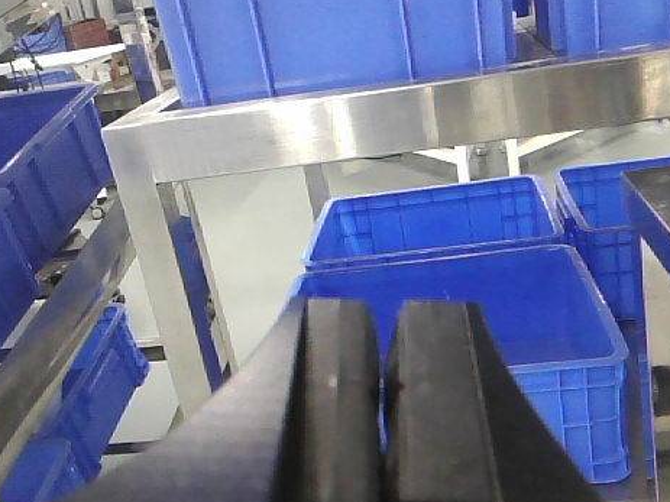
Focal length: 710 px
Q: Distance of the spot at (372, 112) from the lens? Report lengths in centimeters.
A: The camera is 60.2 centimeters from the spot at (372, 112).
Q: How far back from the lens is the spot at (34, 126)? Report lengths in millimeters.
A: Depth: 1286 millimeters.
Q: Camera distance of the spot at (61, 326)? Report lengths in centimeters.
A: The spot at (61, 326) sits about 94.1 centimeters away.
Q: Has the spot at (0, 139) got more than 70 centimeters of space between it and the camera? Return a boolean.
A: true
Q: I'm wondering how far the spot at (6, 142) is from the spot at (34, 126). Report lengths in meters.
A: I get 0.066 meters.
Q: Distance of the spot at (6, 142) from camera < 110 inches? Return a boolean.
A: true
